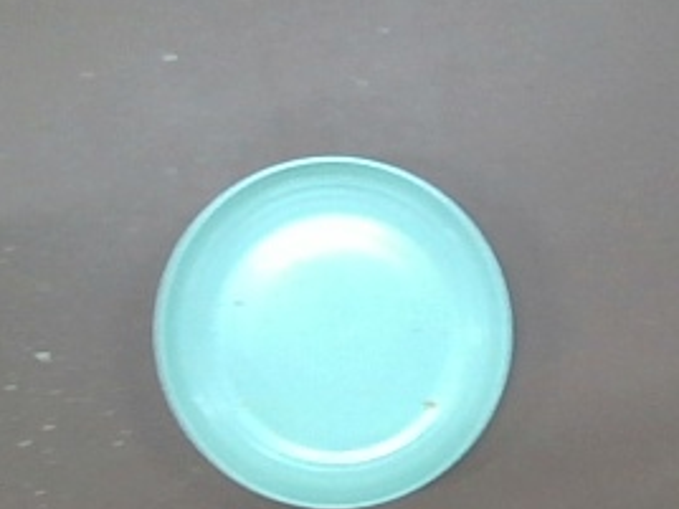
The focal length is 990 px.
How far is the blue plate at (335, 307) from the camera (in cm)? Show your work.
Actual size ≈ 20.0 cm
Opposite edges: (155, 333), (510, 333)
Size in pixels = 510 - 155 = 355 px
Distance = focal length * actual size / size in pixels = 990 * 20.0 / 355 = 55.8 cm
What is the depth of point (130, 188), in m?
0.560
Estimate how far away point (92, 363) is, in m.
0.574
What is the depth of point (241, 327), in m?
0.566
